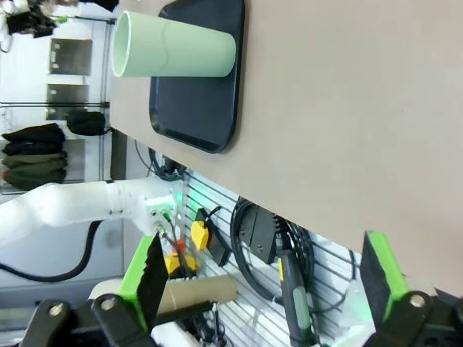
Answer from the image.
the cup seen at (153, 46) tip-to-tip length - 17.3cm.
nearer the camera, the cup seen at (153, 46) or the black tray seen at (193, 109) - The cup.
